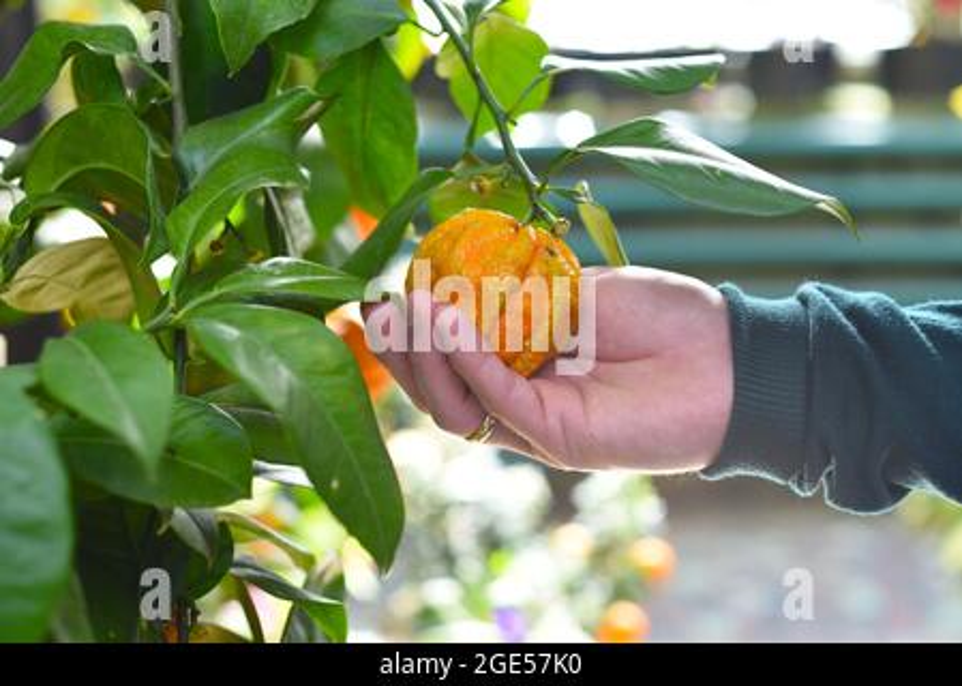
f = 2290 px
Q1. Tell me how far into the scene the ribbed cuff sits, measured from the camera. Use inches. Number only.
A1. 41.4

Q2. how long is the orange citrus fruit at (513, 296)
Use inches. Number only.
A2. 2.8

